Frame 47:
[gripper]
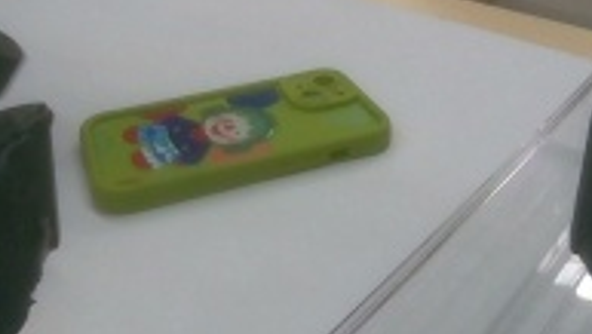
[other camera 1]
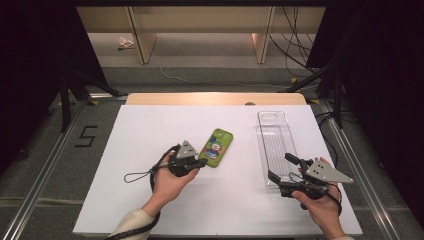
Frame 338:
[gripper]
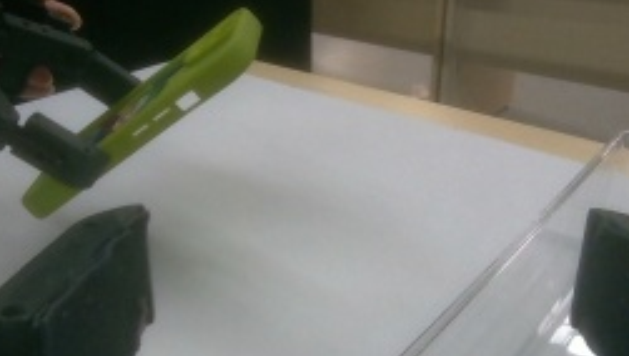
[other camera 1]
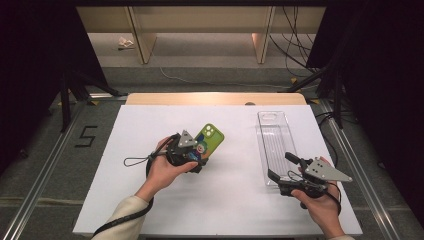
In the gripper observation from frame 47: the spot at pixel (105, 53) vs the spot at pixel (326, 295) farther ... spot at pixel (105, 53)
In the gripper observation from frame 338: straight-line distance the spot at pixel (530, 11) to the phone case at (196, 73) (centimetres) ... 159.2
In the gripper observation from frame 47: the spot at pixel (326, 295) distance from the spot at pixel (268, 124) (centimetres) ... 10.9
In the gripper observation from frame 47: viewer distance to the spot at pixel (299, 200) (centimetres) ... 31.2
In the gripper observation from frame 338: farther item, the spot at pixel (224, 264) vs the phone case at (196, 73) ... spot at pixel (224, 264)
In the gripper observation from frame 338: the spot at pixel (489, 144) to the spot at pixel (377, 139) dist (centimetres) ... 9.4
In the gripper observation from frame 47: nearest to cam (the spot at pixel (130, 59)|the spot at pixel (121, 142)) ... spot at pixel (121, 142)
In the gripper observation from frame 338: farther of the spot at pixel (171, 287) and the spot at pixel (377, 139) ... spot at pixel (377, 139)
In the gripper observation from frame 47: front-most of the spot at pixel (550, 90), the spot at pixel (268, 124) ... spot at pixel (268, 124)
